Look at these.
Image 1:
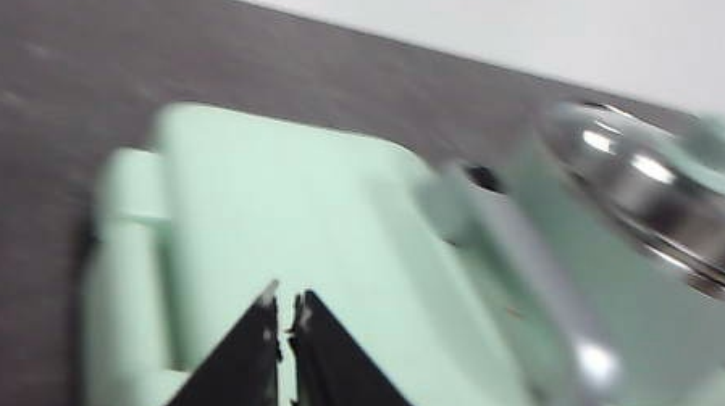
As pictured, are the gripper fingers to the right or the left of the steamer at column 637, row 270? left
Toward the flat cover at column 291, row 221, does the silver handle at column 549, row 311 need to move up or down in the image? up
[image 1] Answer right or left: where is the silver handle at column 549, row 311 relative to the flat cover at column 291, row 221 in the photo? right
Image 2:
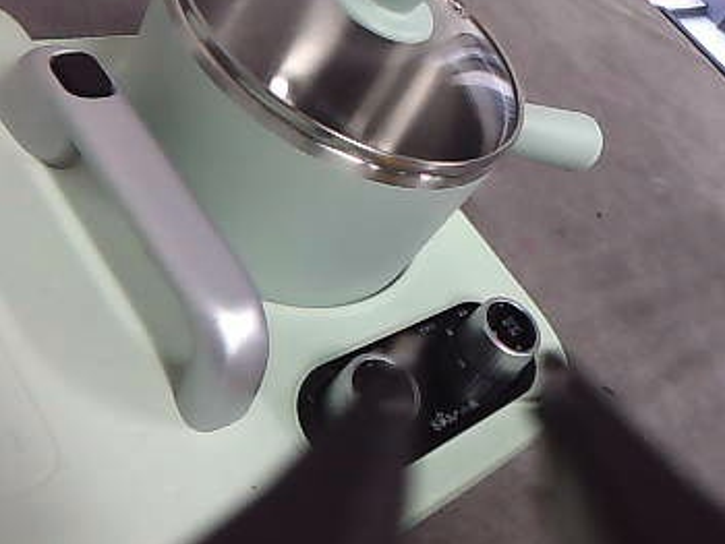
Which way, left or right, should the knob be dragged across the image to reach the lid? left
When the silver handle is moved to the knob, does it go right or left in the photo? right
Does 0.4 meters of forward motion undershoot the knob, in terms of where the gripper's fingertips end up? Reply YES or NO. NO
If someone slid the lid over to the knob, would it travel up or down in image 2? down
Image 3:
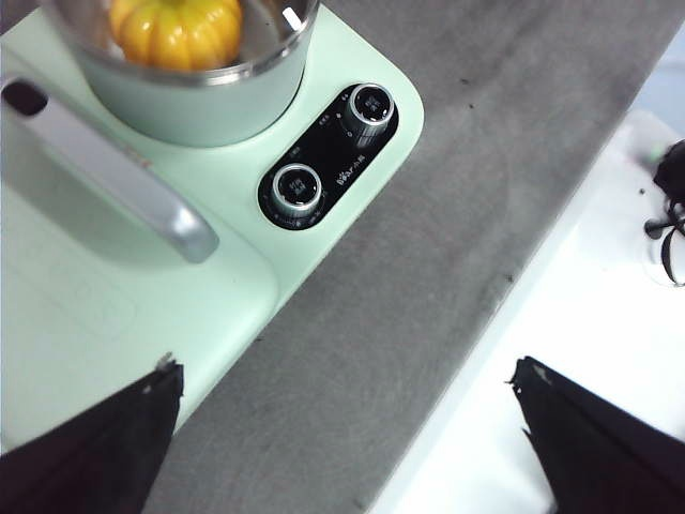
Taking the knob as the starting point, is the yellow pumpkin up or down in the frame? up
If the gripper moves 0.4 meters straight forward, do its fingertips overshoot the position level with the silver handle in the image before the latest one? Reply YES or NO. YES
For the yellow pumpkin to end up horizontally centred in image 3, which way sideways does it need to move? right
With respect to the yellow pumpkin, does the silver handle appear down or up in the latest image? down
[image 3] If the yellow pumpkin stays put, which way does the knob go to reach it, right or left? left
